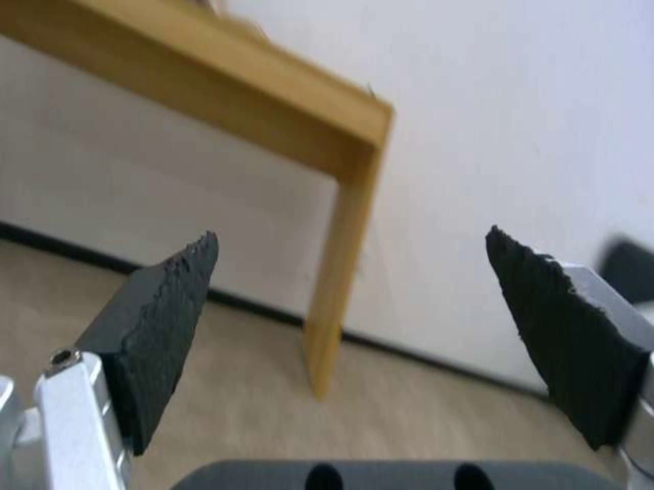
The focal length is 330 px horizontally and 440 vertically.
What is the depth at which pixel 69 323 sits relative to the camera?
1.017m

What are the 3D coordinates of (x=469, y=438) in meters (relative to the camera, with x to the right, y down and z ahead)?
(0.553, 0.571, 1.299)

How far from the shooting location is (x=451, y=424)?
1.344 metres

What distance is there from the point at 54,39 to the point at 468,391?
6.798 ft

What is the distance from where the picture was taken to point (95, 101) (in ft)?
4.312

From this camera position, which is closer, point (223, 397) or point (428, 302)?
point (223, 397)

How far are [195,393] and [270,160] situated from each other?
0.817 m

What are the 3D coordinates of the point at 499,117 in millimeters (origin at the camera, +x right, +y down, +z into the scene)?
(854, -480, 1650)

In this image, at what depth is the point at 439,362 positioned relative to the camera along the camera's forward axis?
1789 mm

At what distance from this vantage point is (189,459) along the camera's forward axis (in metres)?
0.766

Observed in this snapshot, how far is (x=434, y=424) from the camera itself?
129.9 cm

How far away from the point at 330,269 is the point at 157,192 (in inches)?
31.01

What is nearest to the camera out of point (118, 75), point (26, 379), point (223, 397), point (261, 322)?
point (26, 379)

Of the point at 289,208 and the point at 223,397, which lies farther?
the point at 289,208

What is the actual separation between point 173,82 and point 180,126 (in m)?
0.156

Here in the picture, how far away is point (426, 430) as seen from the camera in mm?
1241

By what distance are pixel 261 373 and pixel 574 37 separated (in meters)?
1.911

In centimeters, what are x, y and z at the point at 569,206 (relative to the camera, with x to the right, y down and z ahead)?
(132.0, -16.0, 181.1)

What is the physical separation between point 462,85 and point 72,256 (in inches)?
72.40

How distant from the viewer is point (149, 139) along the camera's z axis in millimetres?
1379

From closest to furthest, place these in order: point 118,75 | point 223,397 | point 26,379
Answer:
point 26,379 < point 223,397 < point 118,75

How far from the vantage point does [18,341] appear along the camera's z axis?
883mm
